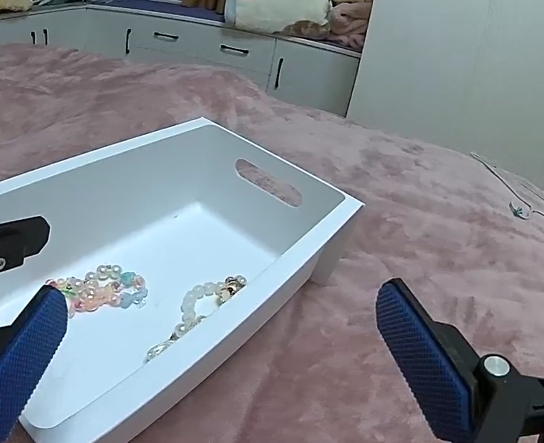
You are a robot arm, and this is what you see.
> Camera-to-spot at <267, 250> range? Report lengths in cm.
39.2
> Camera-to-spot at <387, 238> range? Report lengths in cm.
46.3
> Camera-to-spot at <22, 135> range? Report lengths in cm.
45.5
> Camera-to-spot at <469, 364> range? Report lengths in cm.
8.1
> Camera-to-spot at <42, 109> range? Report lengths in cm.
53.8
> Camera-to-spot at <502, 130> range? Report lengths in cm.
116.7
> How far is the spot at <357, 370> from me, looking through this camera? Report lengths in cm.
29.9
